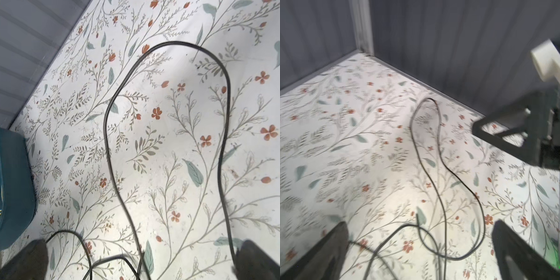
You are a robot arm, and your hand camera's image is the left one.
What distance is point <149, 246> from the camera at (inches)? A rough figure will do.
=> 10 in.
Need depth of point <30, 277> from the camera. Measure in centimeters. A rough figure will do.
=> 8 cm.
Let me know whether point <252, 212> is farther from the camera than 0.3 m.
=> No.
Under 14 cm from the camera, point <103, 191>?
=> No.
